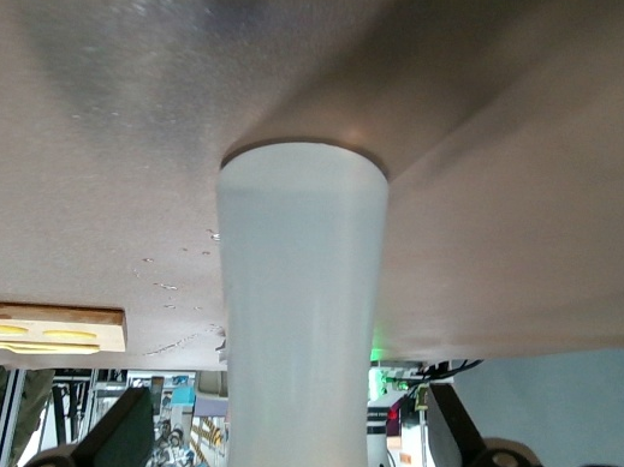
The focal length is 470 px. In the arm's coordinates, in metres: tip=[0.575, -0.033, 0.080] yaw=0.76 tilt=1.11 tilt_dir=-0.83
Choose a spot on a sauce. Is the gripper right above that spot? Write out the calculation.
Sauce: pixel (303, 291)
Going straight down, the gripper lands at: (291, 390)
Gap right in the image ≈ 0.004 m
Gap up in the image ≈ 0.011 m
Image right, in the arm's axes = (cos(yaw), sin(yaw)) = (cos(0.76), sin(0.76)) = (0.725, 0.689)
Image up, in the arm's axes = (-sin(yaw), cos(yaw)) = (-0.689, 0.725)
Move = gap right · image right + gap up · image up = 0.004 · (0.725, 0.689) + 0.011 · (-0.689, 0.725) = (-0.005, 0.011) m
New position = tip + move = (0.575, -0.033) + (-0.005, 0.011) = (0.570, -0.022) m
Distance to move = √((-0.005)² + 0.011²) = 0.012 m
Lined up (within 0.02 m)? 0.012 < 0.02, so yes
